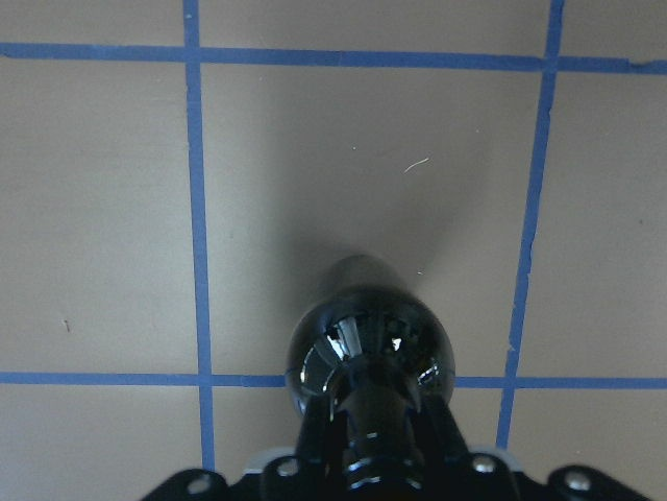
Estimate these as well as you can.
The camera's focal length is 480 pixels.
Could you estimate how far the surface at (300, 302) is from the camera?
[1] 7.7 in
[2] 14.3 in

[2] 14.3 in

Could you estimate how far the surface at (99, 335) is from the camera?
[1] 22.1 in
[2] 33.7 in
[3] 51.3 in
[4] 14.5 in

[4] 14.5 in

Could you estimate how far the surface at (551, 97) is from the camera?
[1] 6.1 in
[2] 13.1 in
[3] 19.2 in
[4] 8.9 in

[2] 13.1 in

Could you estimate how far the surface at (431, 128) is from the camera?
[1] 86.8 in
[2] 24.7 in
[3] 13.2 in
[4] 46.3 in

[3] 13.2 in

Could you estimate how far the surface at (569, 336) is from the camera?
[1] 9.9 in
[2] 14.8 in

[2] 14.8 in

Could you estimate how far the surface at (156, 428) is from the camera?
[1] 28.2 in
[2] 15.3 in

[2] 15.3 in

